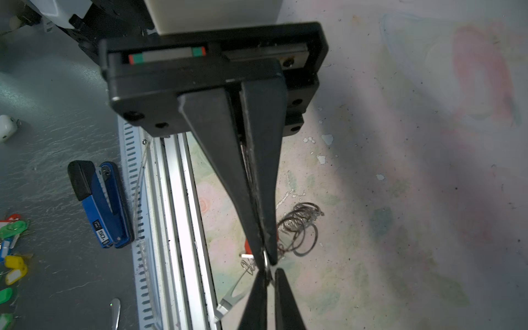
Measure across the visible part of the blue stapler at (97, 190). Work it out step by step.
Physical size ≈ 14.6 cm
Edge pixels: (90, 161), (112, 244)
Size in pixels = √((112 − 90)² + (244 − 161)²) = 86 px
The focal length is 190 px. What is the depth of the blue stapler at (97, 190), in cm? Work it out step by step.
Distance = focal length × physical size / size in pixels = 190 × 14.6 / 86 = 32.3 cm
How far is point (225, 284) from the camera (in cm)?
30.3
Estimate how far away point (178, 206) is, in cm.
34.3
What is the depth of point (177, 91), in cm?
7.2
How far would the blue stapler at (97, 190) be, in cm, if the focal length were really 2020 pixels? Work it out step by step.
Distance = focal length × physical size / size in pixels = 2020 × 14.6 / 86 = 342.9 cm
